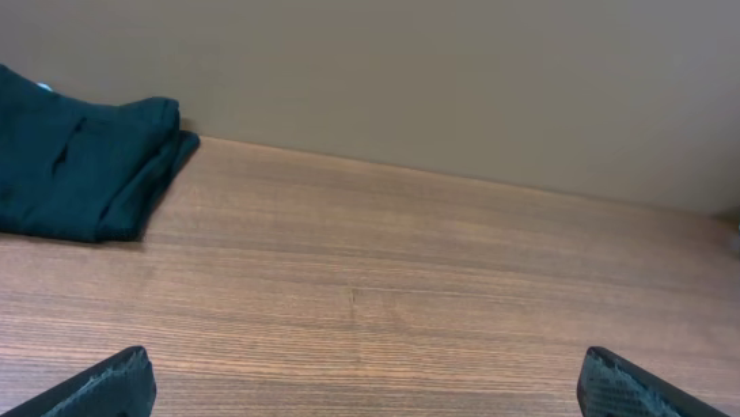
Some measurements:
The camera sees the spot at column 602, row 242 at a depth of 0.579m.
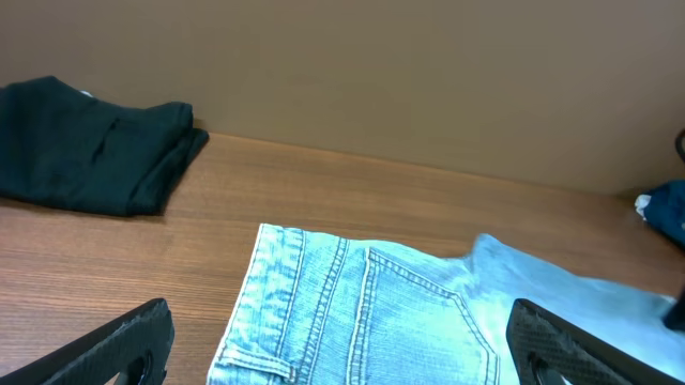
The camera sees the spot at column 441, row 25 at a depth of 0.511m.
